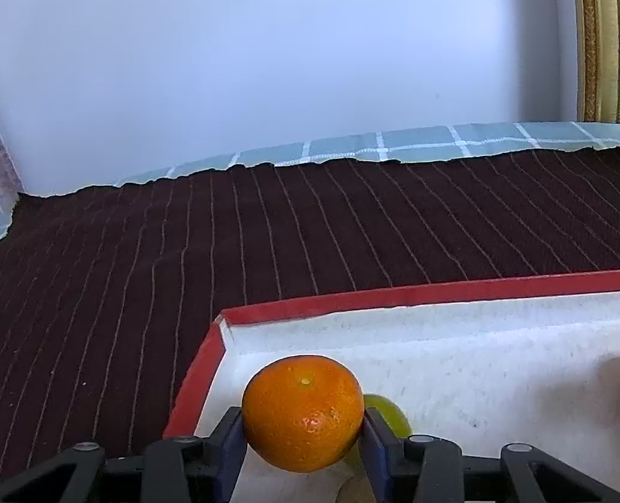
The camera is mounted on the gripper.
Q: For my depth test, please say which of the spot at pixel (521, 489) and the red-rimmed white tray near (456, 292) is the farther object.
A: The red-rimmed white tray near (456, 292)
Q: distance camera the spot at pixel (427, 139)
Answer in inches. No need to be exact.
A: 20in
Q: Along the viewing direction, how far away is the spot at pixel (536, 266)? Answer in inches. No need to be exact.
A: 11in
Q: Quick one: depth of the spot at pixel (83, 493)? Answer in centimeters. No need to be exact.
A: 7cm
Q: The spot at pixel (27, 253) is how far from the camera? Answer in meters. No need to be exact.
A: 0.45m
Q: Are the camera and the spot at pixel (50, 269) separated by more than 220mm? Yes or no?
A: Yes
